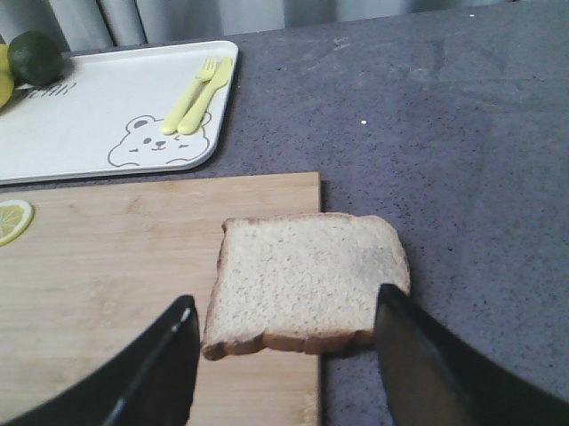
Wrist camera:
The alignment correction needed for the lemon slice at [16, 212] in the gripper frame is 257 mm to the left and 85 mm down.
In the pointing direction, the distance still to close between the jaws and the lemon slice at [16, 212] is 289 mm.
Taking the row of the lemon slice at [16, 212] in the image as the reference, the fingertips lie below it.
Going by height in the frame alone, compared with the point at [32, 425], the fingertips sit higher.
